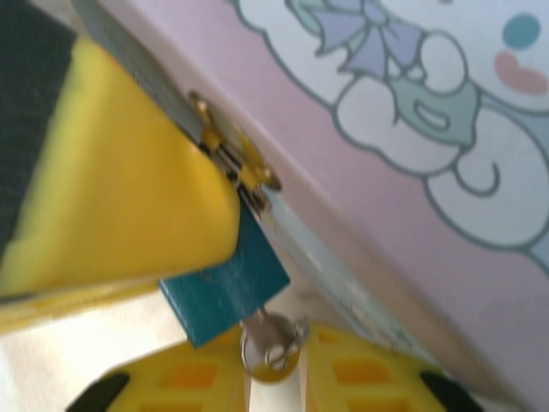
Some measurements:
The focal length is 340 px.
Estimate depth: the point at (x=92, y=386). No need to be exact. 60 mm.
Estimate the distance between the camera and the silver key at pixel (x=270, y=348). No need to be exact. 72 mm.
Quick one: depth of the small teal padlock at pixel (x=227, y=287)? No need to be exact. 67 mm.
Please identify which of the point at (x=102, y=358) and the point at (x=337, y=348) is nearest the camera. The point at (x=337, y=348).
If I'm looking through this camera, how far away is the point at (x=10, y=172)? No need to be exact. 38 mm.
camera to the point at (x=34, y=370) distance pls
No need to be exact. 126 mm.
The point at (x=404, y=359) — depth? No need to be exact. 68 mm.
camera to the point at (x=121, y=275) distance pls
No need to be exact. 45 mm.
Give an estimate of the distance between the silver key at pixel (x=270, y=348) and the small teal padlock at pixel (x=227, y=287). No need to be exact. 17 mm.
